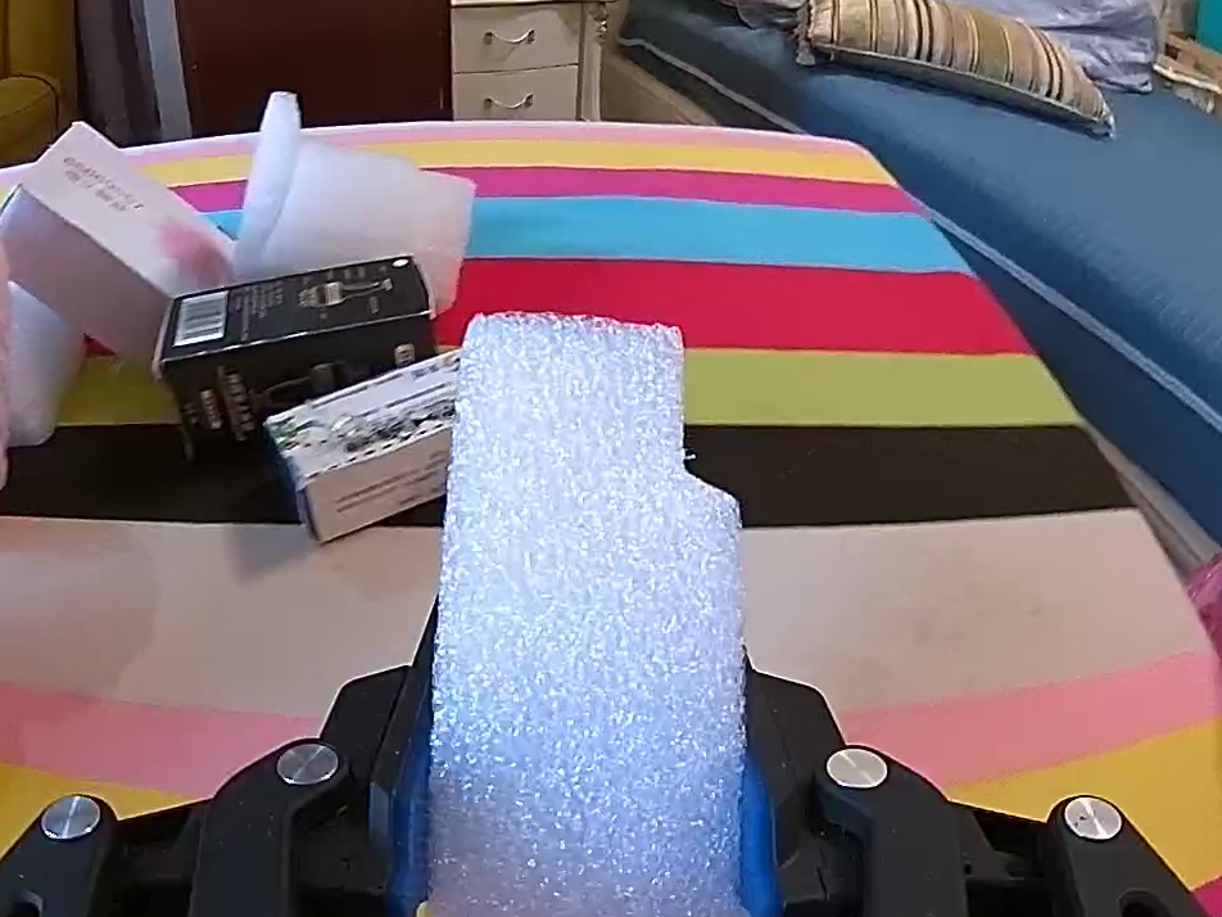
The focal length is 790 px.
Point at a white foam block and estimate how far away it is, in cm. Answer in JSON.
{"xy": [585, 627], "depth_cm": 10.1}
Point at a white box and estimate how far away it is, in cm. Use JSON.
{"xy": [109, 230], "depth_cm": 22.5}
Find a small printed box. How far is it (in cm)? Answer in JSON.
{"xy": [367, 460], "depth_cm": 19.8}
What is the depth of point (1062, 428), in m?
0.258
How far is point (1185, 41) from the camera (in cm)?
222.9
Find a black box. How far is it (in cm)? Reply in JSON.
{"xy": [298, 344], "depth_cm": 21.6}
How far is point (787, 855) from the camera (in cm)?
7.0
